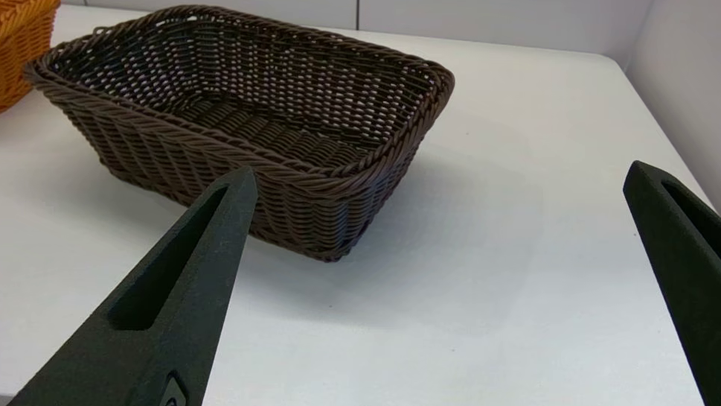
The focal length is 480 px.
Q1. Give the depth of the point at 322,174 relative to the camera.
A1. Depth: 289 millimeters.

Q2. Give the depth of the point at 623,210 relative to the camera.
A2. Depth: 401 millimeters.

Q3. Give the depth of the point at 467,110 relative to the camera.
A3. Depth: 535 millimeters.

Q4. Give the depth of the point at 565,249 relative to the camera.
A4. Depth: 363 millimeters.

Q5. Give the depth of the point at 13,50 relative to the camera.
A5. Depth: 488 millimeters.

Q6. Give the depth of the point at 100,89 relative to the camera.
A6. Depth: 418 millimeters.

